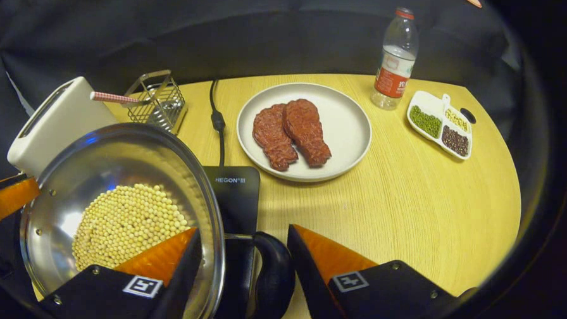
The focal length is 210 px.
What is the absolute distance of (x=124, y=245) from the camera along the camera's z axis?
0.467 feet

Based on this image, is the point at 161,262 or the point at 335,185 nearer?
the point at 161,262

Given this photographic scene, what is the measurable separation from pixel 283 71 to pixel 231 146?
25.5 centimetres

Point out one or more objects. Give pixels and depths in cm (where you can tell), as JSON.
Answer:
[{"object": "wire caddy", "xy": [159, 99]}, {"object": "plate", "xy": [346, 130], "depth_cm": 31.8}, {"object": "water bottle", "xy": [393, 64]}, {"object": "black induction cooktop", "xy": [238, 197], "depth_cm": 19.5}]

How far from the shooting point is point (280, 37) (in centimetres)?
35.0

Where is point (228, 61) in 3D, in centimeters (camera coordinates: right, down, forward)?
(-11.2, -24.7, 39.3)

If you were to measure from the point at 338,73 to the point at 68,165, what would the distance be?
1.814ft

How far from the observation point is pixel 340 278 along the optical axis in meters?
0.078

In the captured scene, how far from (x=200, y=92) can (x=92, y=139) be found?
296 mm

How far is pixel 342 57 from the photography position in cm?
39.7

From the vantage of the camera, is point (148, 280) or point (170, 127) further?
point (170, 127)

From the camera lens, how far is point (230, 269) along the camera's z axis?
150 millimetres

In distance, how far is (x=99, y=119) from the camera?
0.785 ft

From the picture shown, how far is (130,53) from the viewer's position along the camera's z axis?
29.9cm

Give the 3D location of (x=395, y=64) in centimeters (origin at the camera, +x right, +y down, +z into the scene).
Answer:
(19.9, -17.0, 26.8)

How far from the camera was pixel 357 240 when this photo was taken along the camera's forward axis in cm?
22.1

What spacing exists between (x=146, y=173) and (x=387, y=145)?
34.3cm

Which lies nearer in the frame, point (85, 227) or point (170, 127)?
point (85, 227)
